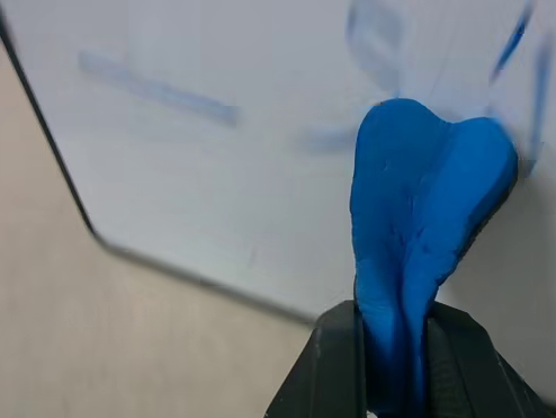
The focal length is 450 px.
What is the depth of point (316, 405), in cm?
6.5
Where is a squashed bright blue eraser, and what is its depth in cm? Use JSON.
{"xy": [432, 177], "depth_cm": 9.5}
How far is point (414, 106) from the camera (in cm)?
9.4
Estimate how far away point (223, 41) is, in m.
0.109
